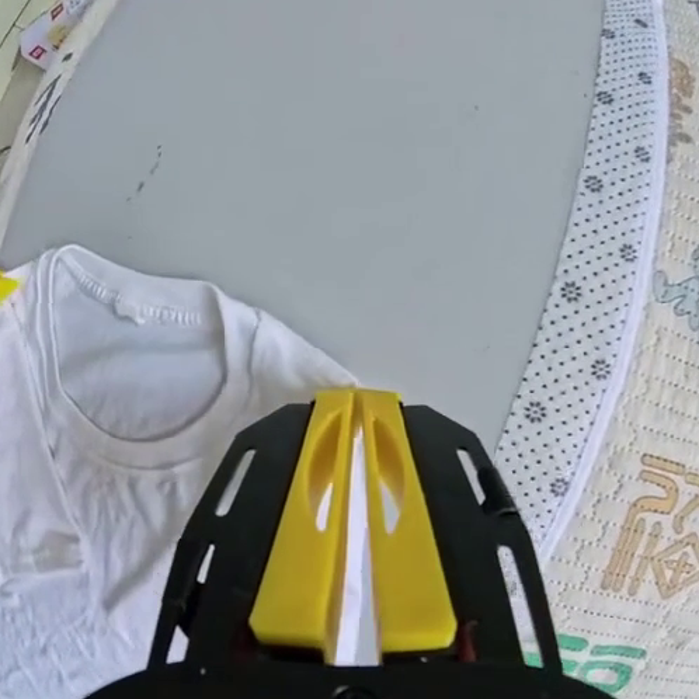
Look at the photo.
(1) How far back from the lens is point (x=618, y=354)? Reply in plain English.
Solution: That's 0.214 meters.
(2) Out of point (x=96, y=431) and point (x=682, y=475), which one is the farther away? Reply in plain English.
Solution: point (x=96, y=431)
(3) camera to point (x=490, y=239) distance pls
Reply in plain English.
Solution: The depth is 0.236 meters.
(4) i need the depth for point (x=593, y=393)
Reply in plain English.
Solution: That's 0.217 meters.
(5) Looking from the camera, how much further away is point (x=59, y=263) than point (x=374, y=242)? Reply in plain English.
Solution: 0.054 meters behind.
